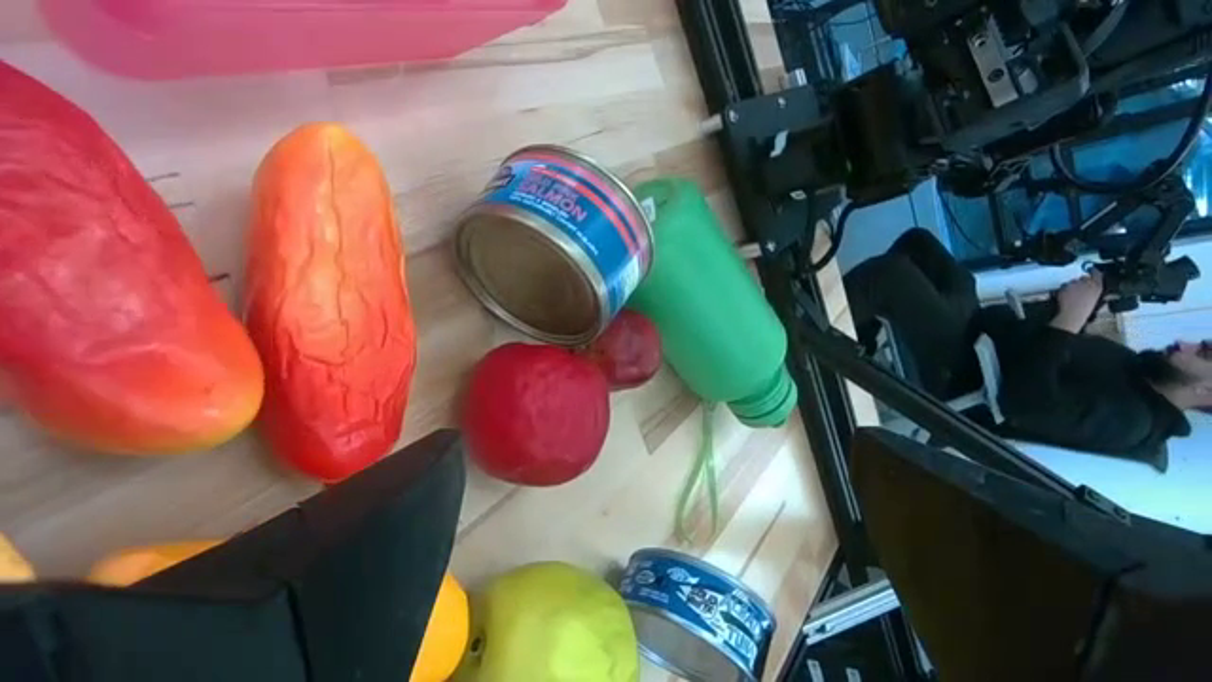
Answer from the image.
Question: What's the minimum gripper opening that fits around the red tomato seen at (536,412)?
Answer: About 6.4 centimeters

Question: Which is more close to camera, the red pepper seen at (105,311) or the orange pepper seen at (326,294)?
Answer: The red pepper

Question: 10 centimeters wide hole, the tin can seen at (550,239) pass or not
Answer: Yes

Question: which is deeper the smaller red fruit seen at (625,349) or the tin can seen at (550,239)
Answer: The smaller red fruit

